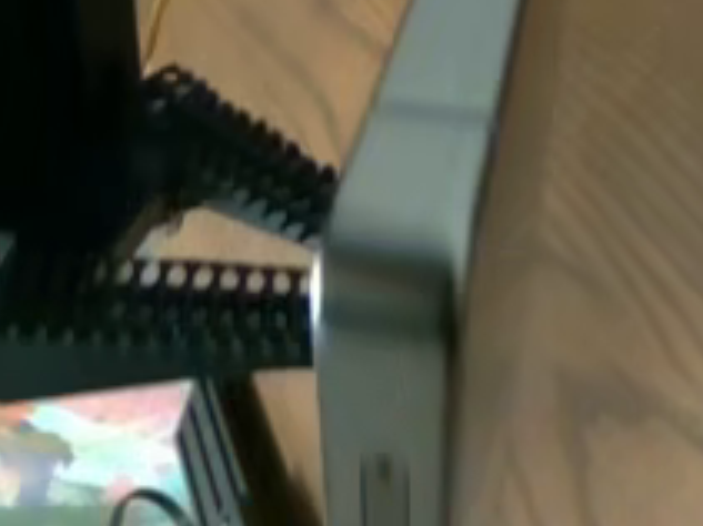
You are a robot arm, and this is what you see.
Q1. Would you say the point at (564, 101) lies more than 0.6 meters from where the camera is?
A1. nope

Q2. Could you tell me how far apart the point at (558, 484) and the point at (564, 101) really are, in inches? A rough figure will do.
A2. They're about 5 inches apart.

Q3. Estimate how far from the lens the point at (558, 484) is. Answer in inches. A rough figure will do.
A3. Estimated at 14 inches.

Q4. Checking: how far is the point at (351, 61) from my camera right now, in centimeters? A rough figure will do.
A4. 51 centimeters or so.

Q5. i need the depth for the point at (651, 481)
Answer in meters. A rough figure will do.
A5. It's 0.31 meters away.

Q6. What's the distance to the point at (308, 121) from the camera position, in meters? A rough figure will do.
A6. 0.55 meters, roughly.

